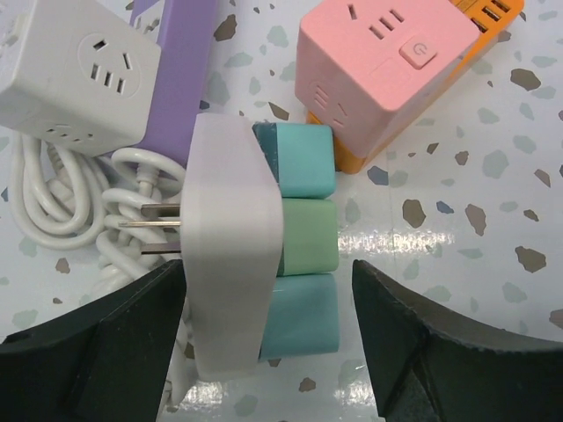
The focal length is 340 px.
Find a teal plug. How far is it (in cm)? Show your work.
Location: (297, 149)
Edges: (294, 124), (294, 197)
Size in pixels = 197 - 124 = 73 px
True size ~ 4.0 cm
Depth = focal length * true size / size in pixels = 340 * 4.0 / 73 = 18.6 cm
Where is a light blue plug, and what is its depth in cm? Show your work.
Location: (302, 325)
Edges: (294, 276), (300, 356)
Size in pixels = sqrt((300 - 294)**2 + (356 - 276)**2) = 80 px
True size ~ 4.0 cm
Depth = focal length * true size / size in pixels = 340 * 4.0 / 80 = 17.0 cm
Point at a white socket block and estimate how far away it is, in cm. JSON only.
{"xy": [79, 70], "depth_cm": 15.2}
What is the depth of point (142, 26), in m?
0.210
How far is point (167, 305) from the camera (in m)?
0.129
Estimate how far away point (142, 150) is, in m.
0.180
